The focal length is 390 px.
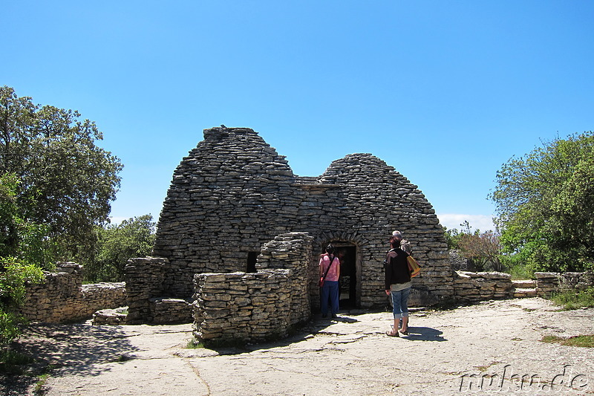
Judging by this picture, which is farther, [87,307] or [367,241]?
[87,307]

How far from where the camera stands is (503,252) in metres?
23.4

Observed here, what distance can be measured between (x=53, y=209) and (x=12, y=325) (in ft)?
14.6

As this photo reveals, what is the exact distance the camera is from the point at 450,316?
10.2 m

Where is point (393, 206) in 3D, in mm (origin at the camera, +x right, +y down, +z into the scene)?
(3176, 268, 12836)

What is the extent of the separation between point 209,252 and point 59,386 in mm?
6709

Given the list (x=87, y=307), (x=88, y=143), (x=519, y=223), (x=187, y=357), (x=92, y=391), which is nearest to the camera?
(x=92, y=391)

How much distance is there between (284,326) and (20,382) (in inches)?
187

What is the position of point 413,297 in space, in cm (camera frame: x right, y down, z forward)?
(347, 297, 1168)

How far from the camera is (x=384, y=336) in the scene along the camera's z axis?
8039 millimetres

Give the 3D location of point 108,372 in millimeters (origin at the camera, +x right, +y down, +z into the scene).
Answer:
(-3188, 2956, 6633)

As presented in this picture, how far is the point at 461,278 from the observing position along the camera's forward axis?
12.1 metres

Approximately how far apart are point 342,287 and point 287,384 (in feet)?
42.3

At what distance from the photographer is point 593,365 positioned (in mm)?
5500

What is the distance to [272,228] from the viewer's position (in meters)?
12.6

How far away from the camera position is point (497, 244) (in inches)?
1008

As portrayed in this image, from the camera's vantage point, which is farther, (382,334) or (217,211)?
(217,211)

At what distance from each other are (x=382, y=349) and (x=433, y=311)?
15.0 feet

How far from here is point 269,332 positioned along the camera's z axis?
27.3ft

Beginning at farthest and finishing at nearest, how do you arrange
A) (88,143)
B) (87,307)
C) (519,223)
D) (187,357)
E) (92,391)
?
1. (519,223)
2. (87,307)
3. (88,143)
4. (187,357)
5. (92,391)

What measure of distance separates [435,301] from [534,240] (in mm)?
10129

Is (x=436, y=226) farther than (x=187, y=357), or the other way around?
(x=436, y=226)

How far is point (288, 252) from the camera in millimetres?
9758
